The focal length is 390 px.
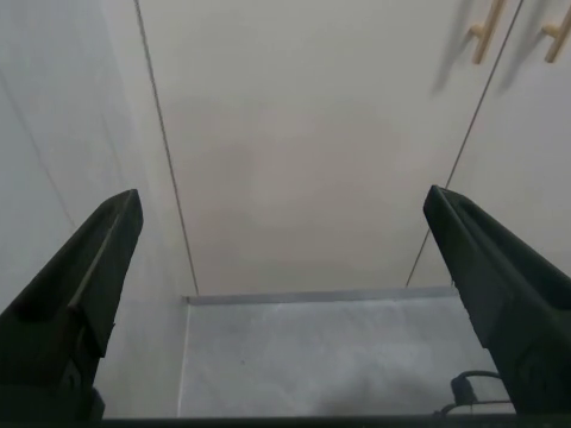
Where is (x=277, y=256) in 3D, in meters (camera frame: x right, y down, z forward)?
(-0.014, 0.070, 0.643)

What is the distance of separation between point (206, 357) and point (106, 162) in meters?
0.477

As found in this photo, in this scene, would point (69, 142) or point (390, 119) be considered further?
point (390, 119)

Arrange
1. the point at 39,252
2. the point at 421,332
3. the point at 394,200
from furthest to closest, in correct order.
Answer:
the point at 421,332, the point at 394,200, the point at 39,252

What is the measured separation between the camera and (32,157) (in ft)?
0.771

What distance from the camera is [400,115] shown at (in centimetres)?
48.4

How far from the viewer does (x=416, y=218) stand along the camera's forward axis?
61.2 cm

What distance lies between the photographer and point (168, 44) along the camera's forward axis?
394 mm

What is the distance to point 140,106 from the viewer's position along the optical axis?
0.458m

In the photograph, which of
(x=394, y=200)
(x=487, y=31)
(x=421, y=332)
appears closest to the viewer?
(x=487, y=31)

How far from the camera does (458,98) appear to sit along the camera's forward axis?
0.475 metres

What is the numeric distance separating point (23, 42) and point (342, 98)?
0.327m

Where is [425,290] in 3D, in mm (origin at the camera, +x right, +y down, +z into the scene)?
(287, 159, 818)

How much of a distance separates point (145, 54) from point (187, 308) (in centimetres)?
51.1

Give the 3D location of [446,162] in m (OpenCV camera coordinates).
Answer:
(0.218, -0.070, 0.541)

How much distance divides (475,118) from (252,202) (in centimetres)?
30.7

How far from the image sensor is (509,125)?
20.05 inches

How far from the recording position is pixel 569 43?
444mm

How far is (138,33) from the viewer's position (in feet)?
1.302

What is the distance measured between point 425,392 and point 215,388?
0.376m

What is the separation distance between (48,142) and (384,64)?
348 mm

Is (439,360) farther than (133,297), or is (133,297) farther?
(439,360)

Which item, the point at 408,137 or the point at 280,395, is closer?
the point at 408,137
